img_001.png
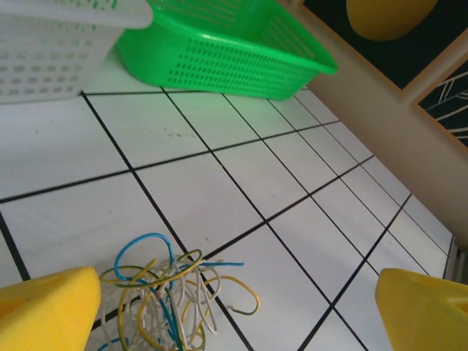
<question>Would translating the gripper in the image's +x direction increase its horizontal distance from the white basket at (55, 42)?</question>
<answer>Yes.</answer>
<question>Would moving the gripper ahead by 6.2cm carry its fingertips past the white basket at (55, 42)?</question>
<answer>No.</answer>
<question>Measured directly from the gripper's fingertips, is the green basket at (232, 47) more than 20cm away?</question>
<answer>Yes.</answer>
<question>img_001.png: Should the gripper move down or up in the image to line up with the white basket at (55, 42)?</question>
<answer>Up.</answer>
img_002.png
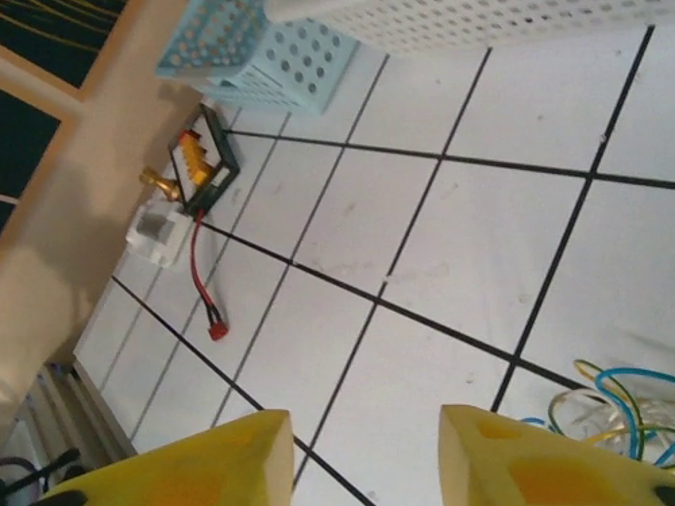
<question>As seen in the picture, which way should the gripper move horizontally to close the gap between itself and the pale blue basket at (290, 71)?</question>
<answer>Left.</answer>
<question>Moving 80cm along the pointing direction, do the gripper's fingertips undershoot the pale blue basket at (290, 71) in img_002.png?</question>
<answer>No.</answer>
